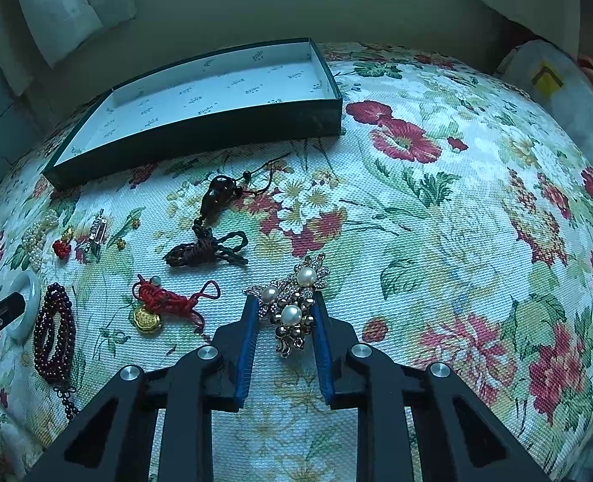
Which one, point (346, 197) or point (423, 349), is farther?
point (346, 197)

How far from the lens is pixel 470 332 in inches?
4.44

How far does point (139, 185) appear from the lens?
19.5 cm

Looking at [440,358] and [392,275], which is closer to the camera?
[440,358]

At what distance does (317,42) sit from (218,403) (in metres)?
0.575

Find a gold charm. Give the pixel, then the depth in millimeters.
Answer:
(147, 320), 125 millimeters

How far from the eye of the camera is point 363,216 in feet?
0.520

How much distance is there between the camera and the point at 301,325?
0.116m

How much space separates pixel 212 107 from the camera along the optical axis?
0.250 meters

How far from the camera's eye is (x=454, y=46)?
1.401ft

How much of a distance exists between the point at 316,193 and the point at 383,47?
1.482ft

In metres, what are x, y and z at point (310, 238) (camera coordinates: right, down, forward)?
(0.008, -0.002, 0.153)

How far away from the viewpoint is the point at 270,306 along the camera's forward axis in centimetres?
12.4

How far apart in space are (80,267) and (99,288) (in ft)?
0.122

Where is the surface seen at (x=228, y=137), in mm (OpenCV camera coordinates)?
(-55, -85, 197)

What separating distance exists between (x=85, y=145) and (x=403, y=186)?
0.387 metres

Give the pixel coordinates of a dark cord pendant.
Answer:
(203, 248)

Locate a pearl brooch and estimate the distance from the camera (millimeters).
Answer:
[292,306], 116 millimeters

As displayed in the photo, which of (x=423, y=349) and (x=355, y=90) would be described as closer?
(x=423, y=349)

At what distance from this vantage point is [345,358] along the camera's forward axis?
0.078m
